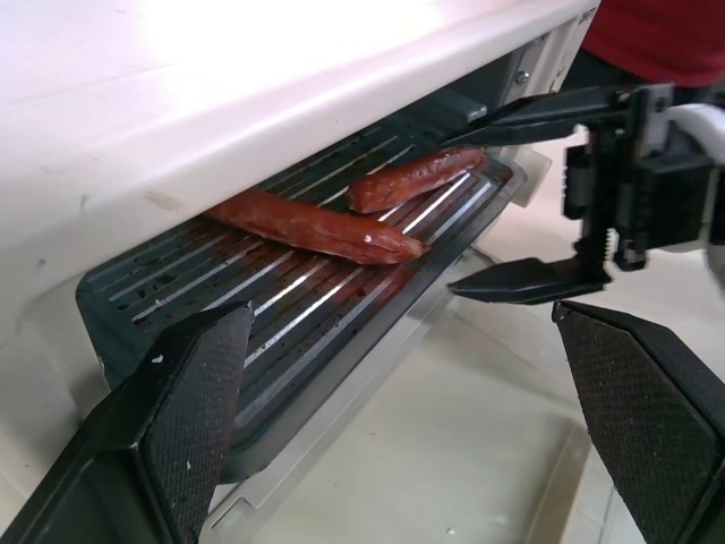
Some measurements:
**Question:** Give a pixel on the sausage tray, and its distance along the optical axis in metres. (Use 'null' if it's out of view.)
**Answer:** (340, 295), 0.18 m

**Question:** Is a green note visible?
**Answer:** Nope.

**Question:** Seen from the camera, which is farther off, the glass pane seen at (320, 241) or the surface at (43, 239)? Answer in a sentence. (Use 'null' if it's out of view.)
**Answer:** null

